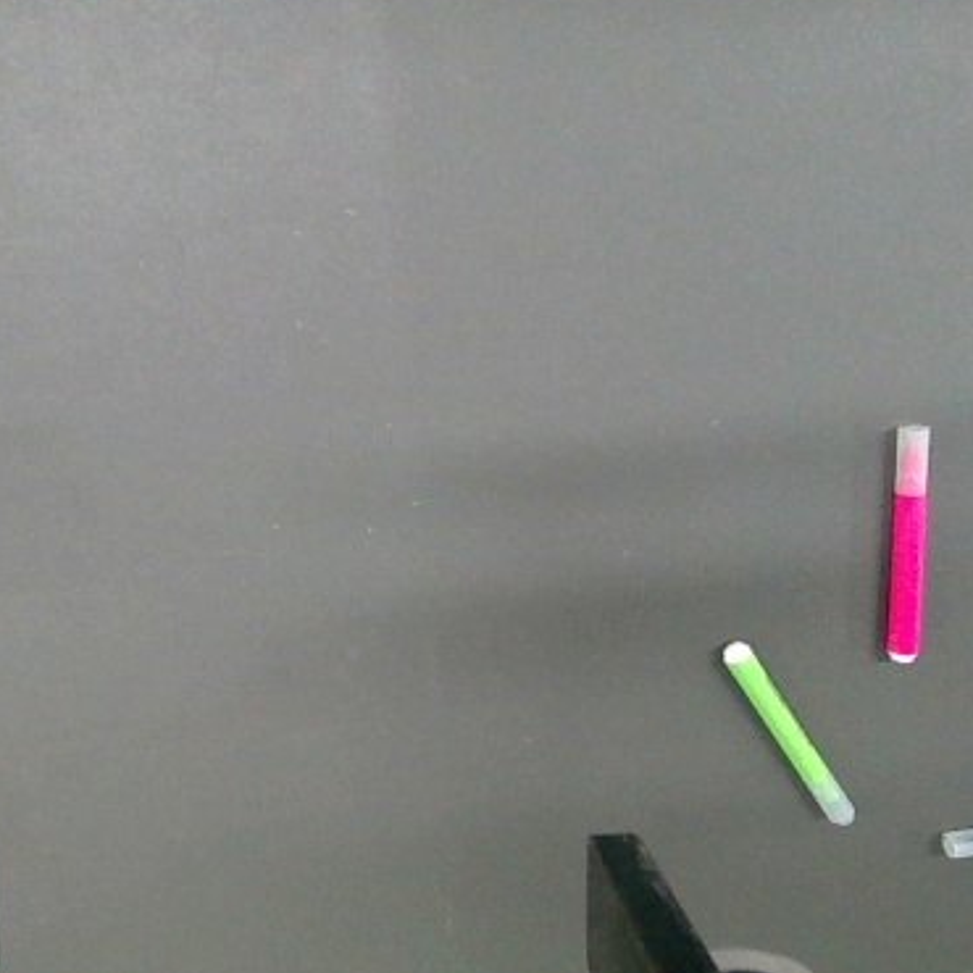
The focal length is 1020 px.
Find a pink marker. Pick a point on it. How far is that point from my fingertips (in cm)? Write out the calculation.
Where the fingertips would meet: at (293, 904), depth ≈ 16.4 cm
Pink marker: at (913, 435), depth ≈ 52.8 cm
Forward = object depth - fingertip depth = 52.8 - 16.4 = 36.4 cm
Right of the fingertips ≈ 30.0 cm
Down from the fingertips ≈ -10.6 cm
Straight-line distance = sqrt(forward^2 + right^2 + down^2) = sqrt(36.4^2 + 30.0^2 + (-10.6)^2) = 48.3 cm
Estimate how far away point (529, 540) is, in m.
0.545
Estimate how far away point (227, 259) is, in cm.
50.3
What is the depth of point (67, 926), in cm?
61.2
